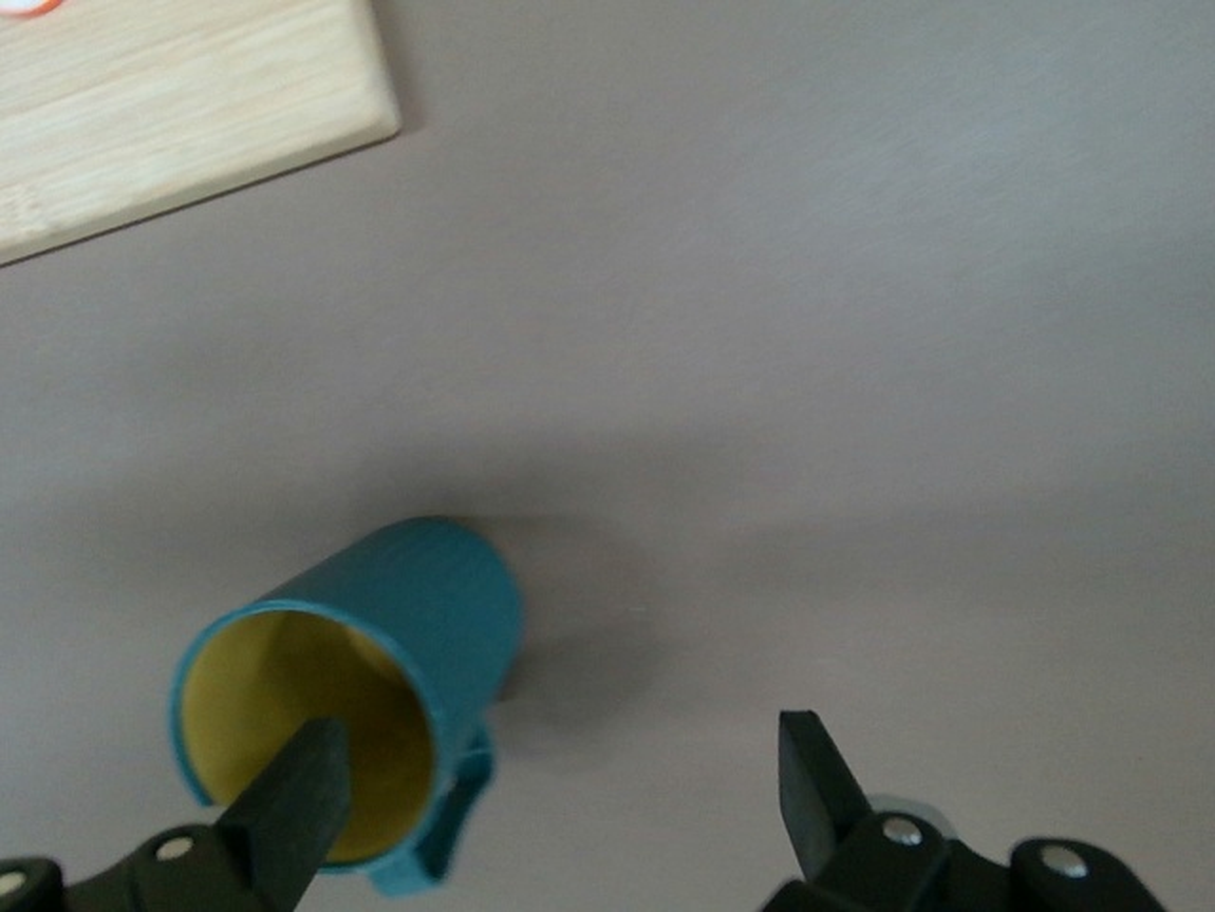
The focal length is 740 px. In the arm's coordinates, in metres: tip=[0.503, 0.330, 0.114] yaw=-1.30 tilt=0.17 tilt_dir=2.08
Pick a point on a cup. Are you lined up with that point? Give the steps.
Cup: pixel (393, 637)
Spot straight below the gripper: (629, 575)
Offset right in the picture ≈ -0.044 m
Offset up in the picture ≈ 0.013 m, after correcting for the viewing angle (in raw pixels, the point is below the landing spot)
Picture right, in the arm's axes = (cos(yaw), sin(yaw)) = (cos(-1.30), sin(-1.30)) = (0.267, -0.964)
Picture up, in the arm's axes = (-sin(yaw), cos(yaw)) = (0.964, 0.267)
Move = offset right · picture right + offset up · picture up = -0.044 · (0.267, -0.964) + 0.013 · (0.964, 0.267) = (0.001, 0.046) m
Goal = tip + move = (0.503, 0.330) + (0.001, 0.046) = (0.504, 0.376) m
Length of the move = √(0.001² + 0.046²) = 0.046 m
Lined up (within 0.02 m)? 0.046 ≥ 0.02, so no
